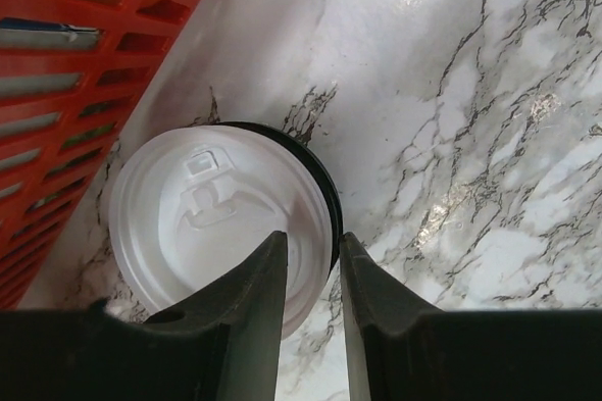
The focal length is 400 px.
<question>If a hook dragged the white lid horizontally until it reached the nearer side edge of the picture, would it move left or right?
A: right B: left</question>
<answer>B</answer>
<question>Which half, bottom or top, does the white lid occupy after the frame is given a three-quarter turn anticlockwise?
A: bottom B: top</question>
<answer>B</answer>
